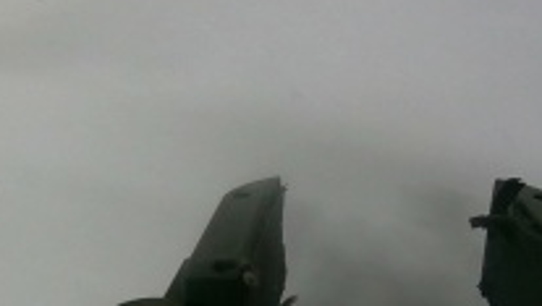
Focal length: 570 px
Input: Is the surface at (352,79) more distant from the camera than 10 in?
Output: No
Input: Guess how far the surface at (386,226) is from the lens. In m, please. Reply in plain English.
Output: The surface at (386,226) appears at a camera distance of 0.133 m.
